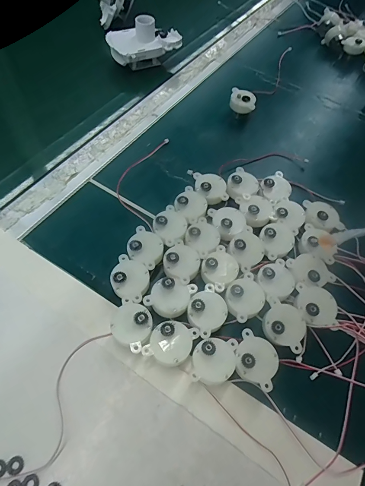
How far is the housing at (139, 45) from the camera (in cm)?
46.3
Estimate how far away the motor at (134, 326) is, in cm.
25.4
